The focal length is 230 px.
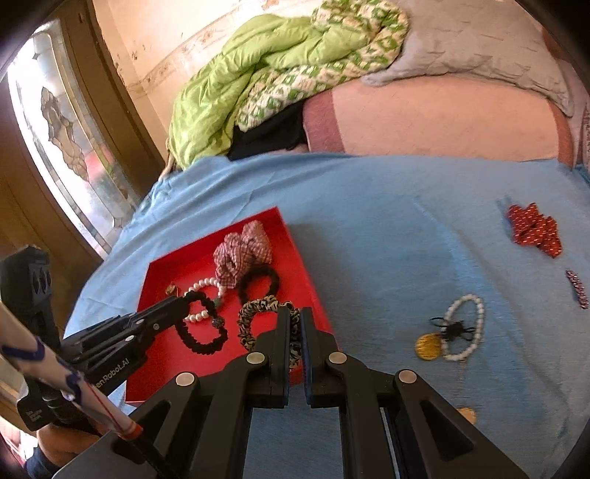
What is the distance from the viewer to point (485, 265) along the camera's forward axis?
0.185 m

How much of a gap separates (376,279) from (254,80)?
637 mm

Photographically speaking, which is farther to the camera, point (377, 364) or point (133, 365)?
point (377, 364)

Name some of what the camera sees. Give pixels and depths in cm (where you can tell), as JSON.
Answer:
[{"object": "gold disc", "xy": [427, 346], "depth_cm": 16.0}, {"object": "black beaded bracelet", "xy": [201, 327]}]

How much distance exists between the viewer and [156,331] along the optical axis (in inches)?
5.59

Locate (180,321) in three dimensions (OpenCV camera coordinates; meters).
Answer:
(-0.094, 0.057, 0.170)

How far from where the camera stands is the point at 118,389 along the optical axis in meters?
0.202

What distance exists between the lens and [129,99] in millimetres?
715

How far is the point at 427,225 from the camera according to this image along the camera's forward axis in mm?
258

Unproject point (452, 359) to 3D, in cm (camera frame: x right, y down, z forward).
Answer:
(13.9, 9.1, 14.3)

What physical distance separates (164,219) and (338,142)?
0.456 m

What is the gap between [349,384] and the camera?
0.064m

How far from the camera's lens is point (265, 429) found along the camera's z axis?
0.151 metres

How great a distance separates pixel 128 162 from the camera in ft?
2.733

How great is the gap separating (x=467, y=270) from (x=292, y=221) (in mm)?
257

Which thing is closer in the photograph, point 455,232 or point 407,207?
point 455,232

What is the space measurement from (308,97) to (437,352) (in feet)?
1.931

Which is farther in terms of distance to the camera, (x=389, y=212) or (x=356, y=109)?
(x=356, y=109)
